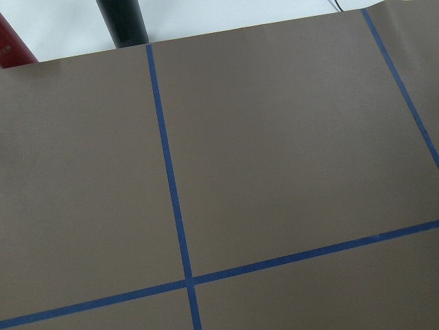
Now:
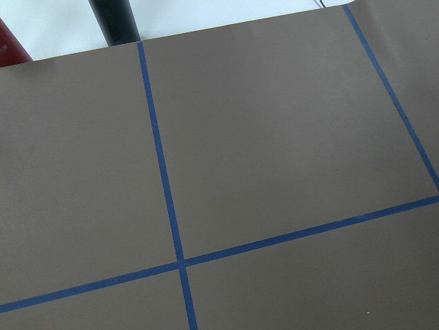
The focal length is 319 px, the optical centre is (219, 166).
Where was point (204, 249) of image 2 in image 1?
[213, 266]
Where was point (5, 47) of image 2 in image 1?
[8, 47]
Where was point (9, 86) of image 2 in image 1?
[12, 89]
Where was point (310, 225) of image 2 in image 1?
[323, 244]
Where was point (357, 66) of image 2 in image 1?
[375, 75]
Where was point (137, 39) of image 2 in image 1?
[146, 41]
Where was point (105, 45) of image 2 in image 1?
[113, 46]
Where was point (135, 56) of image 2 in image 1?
[143, 59]
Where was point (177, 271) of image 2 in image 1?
[185, 289]
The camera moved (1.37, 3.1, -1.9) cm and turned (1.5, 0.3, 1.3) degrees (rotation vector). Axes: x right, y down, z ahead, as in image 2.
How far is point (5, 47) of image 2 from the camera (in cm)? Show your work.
In image 1: (8, 47)
Lens distortion: small
With the camera's turn undone = (8, 47) rotated by (-1.5, -0.3, -1.3) degrees = (5, 61)
Disparity in y = 61 − 47 = 14 px
Pixels from centre = 61 − 166 = -105 px
Depth = (focal length × move down − pixels from centre × move ahead) / disparity = (319 × 3.1 − (-105) × (-1.9)) / 14 = (988.9 − 199.5) / 14 = 789.4 / 14 = 56.4 cm
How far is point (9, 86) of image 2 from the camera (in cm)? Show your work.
In image 1: (12, 89)
Lens distortion: small
With the camera's turn undone = (12, 89) rotated by (-1.5, -0.3, -1.3) degrees = (9, 102)
Disparity in y = 102 − 86 = 16 px
Pixels from centre = 102 − 166 = -64 px
Depth = (focal length × move down − pixels from centre × move ahead) / disparity = (319 × 3.1 − (-64) × (-1.9)) / 16 = (988.9 − 121.6) / 16 = 867.3 / 16 = 54.2 cm
